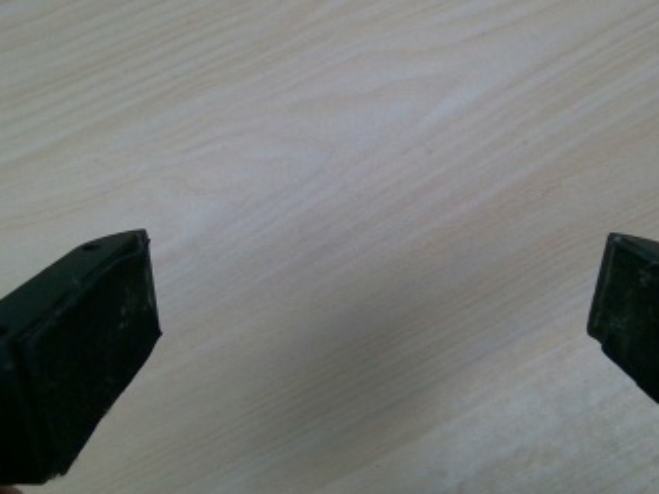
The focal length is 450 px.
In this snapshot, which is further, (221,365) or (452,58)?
(452,58)

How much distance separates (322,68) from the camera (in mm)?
186

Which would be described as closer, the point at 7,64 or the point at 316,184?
the point at 316,184

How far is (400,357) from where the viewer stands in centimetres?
15.7

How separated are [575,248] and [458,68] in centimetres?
8.6

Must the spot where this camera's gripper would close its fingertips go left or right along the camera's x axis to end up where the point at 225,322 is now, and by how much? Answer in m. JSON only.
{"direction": "left", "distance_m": 0.051}

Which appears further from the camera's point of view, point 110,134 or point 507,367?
point 110,134

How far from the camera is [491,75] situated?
181 millimetres

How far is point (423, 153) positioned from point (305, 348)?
8.7 cm

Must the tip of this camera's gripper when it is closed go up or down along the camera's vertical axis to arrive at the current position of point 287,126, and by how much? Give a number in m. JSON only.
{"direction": "up", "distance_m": 0.056}

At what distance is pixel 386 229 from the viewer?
16.8cm

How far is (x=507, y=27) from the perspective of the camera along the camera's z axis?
0.611ft

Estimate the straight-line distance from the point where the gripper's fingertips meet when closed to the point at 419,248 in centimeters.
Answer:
5.7

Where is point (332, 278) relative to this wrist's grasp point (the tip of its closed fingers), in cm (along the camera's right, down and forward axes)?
(-1.2, 0.4, 5.2)

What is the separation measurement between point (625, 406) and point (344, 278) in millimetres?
106

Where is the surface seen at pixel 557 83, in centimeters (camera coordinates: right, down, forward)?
(9.3, -6.7, 17.9)

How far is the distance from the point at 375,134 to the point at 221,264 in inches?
3.09

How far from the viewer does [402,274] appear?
0.538ft

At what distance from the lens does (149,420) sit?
15.7 cm

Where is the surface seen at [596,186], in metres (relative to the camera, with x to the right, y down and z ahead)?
(0.103, -0.023, 0.168)

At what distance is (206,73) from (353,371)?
0.135 m

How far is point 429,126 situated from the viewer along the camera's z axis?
0.582ft

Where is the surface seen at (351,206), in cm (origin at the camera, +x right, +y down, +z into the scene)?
(0.8, -1.5, 17.1)

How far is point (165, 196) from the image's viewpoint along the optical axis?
0.176 meters

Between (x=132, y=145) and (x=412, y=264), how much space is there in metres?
0.121
